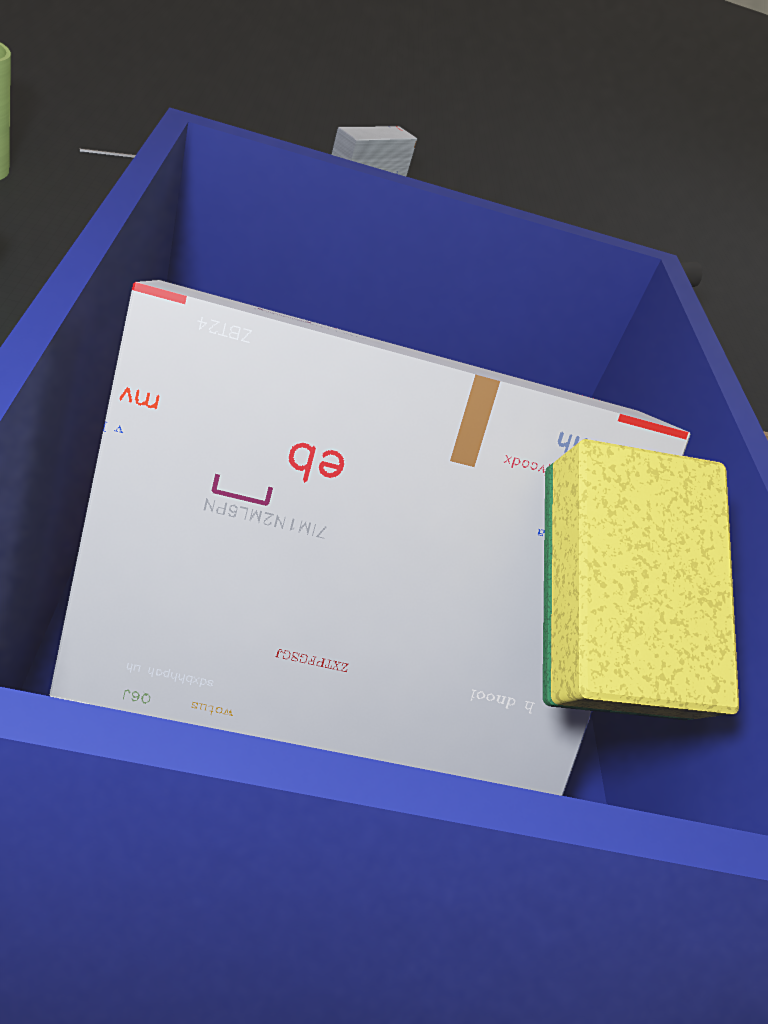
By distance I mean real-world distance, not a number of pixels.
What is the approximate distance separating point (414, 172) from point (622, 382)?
571mm

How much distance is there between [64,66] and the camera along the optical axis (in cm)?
96.8

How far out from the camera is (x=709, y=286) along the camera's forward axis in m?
1.003

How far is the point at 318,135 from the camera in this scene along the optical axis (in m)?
1.022

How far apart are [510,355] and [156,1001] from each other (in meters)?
0.410

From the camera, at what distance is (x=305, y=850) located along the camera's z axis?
222 millimetres

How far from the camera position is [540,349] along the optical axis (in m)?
0.569

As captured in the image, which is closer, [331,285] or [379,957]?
[379,957]

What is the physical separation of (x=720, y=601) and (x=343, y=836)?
163 millimetres

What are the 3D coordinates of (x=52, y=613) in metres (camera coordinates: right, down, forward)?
(-0.156, 0.048, 0.430)

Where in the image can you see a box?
(326, 541)

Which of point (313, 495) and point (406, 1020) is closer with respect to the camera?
point (406, 1020)

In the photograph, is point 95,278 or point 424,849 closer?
point 424,849

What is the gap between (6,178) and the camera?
0.748 meters

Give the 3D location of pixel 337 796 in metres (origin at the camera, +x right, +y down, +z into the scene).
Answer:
(-0.011, 0.065, 0.209)

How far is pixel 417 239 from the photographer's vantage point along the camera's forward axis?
52.6 cm

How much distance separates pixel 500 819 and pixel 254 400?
175 millimetres

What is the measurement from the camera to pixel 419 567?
1.150ft
